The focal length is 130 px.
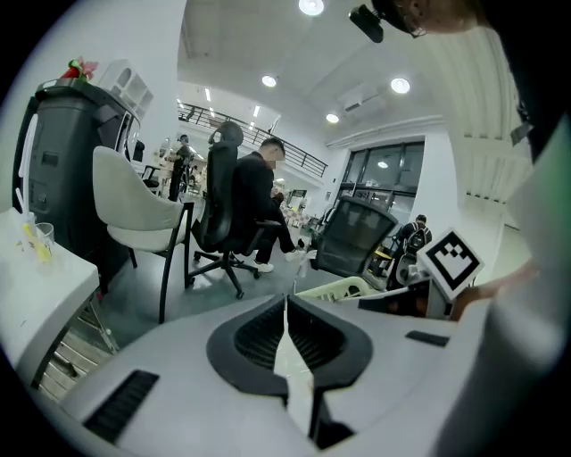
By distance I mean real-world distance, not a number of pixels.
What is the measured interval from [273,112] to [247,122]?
126.4 centimetres

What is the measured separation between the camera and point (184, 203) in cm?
51.4

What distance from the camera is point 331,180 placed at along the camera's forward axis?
5.97m

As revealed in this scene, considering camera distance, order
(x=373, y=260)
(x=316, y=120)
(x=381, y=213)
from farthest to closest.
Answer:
1. (x=316, y=120)
2. (x=373, y=260)
3. (x=381, y=213)

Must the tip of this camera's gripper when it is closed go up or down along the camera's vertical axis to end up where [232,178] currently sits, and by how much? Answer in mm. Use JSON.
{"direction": "up", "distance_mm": 333}

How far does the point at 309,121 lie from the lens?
205.23 inches

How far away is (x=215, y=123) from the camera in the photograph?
14.756 ft

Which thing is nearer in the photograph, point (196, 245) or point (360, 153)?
point (196, 245)

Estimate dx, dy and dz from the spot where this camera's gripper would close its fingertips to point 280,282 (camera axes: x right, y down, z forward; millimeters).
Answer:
(-44, 520, 1248)

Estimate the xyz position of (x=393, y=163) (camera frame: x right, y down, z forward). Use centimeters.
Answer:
(390.5, -230.0, 371.0)

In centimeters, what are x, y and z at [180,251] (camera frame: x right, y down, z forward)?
(-107.1, 23.8, 118.2)

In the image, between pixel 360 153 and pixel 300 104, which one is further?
pixel 360 153

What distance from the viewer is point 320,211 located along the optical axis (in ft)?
19.99

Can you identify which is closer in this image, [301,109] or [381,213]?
[381,213]

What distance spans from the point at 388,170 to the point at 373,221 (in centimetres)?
478.0

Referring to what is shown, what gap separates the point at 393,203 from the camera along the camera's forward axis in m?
3.60

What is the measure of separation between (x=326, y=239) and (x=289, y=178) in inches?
231.78

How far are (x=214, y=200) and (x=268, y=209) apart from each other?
350mm

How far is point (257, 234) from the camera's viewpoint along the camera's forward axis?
890 millimetres

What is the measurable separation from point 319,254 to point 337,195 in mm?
5543

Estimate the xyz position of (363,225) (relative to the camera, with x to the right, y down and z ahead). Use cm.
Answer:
(57.9, -2.2, 89.3)

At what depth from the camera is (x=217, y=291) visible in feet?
3.00

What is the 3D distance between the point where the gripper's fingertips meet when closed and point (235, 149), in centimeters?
74.8

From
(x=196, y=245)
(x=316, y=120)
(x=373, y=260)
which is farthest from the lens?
(x=316, y=120)

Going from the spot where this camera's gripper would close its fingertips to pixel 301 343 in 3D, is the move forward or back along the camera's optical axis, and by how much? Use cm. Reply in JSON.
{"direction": "back", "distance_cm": 3.6}

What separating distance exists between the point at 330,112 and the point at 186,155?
18.334 ft

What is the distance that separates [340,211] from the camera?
899mm
